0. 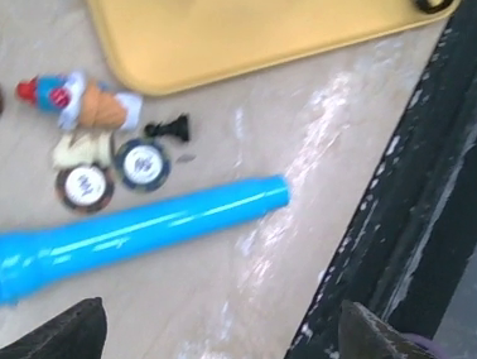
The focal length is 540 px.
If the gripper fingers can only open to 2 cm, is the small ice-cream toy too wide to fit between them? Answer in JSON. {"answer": true}
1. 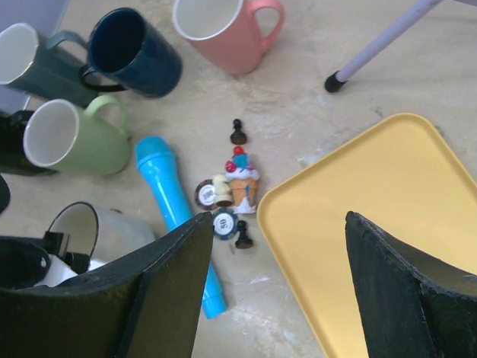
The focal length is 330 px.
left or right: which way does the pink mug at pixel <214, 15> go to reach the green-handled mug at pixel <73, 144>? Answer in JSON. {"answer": "left"}
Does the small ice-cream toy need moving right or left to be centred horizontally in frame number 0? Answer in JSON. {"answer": "right"}
